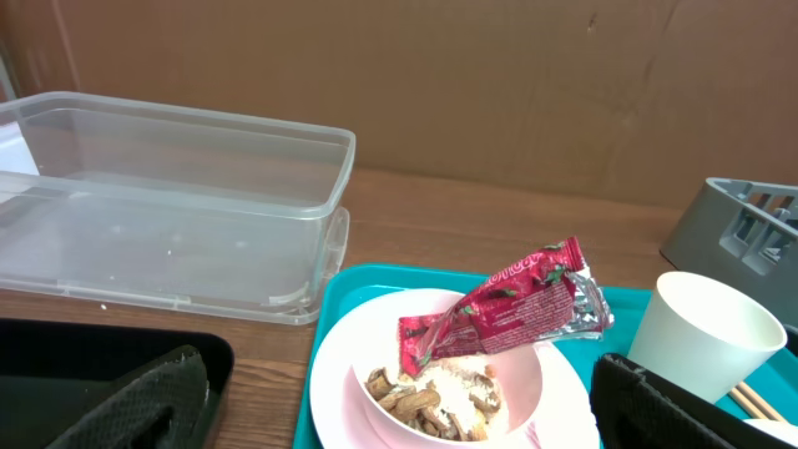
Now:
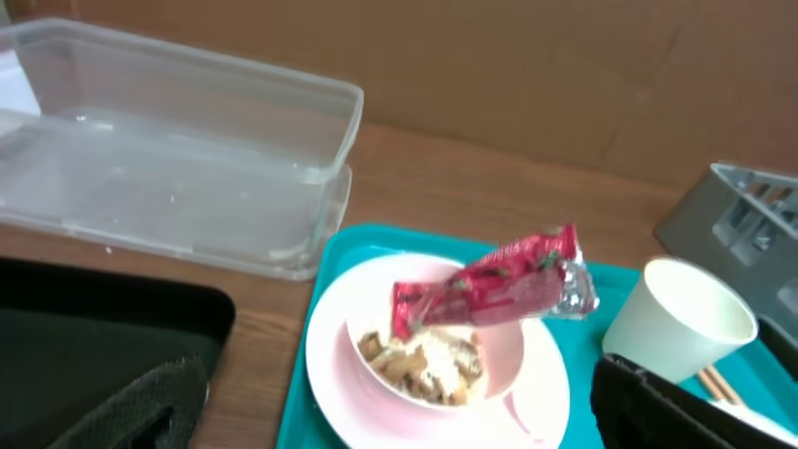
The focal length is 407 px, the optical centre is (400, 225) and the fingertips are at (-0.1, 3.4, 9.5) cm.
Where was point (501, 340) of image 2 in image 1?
[516, 368]
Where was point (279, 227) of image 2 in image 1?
[278, 271]
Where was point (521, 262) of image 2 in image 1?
[527, 280]
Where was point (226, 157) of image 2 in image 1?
[221, 201]
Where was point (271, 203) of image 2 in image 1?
[268, 245]
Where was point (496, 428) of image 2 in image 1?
out of view
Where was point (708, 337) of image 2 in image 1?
[735, 345]
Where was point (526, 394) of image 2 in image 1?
[549, 425]
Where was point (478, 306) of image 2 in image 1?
[487, 332]
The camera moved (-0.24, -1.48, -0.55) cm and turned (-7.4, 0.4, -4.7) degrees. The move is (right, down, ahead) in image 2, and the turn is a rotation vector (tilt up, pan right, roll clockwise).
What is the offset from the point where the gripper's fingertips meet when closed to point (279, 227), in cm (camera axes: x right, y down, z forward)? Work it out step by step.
Same point in image 1: (278, 271)
Lens distortion: small
Without the rotation = (278, 271) rotated by (7.4, -0.4, 4.7) degrees = (274, 208)
Shift in y = 208 - 227 = -19 px
Pixels from centre = 208 - 225 = -17 px
Depth = (focal length × move down - pixels from centre × move ahead) / shift = (407 × (-1.48) - (-17) × (-0.55)) / (-19) = (-602.36 - 9.35) / (-19) = -611.71 / (-19) = 32.2 cm
Right of the camera = (x - centre x) × depth / focal length = (279 - 400) × 32.2 / 407 = -9.6 cm
Down from the camera = (y - centre y) × depth / focal length = (227 - 225) × 32.2 / 407 = 0.2 cm
Offset = (right, down, depth) - fingertips = (-9.6, 0.2, 32.2) - (-0.1, 3.4, 9.5) = (-9.5, -3.2, 22.7) cm
Between the fingers? no
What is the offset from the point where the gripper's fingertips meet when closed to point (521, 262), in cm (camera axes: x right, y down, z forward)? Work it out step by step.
Same point in image 1: (527, 280)
Lens distortion: small
Without the rotation = (527, 280) rotated by (7.4, -0.4, 4.7) degrees = (520, 237)
Shift in y = 237 - 262 = -25 px
Pixels from centre = 237 - 225 = 12 px
Depth = (focal length × move down - pixels from centre × move ahead) / shift = (407 × (-1.48) - 12 × (-0.55)) / (-25) = (-602.36 - (-6.6)) / (-25) = -595.76 / (-25) = 23.8 cm
Right of the camera = (x - centre x) × depth / focal length = (521 - 400) × 23.8 / 407 = 7.1 cm
Down from the camera = (y - centre y) × depth / focal length = (262 - 225) × 23.8 / 407 = 2.2 cm
Offset = (right, down, depth) - fingertips = (7.1, 2.2, 23.8) - (-0.1, 3.4, 9.5) = (7.2, -1.2, 14.3) cm
Between the fingers? no
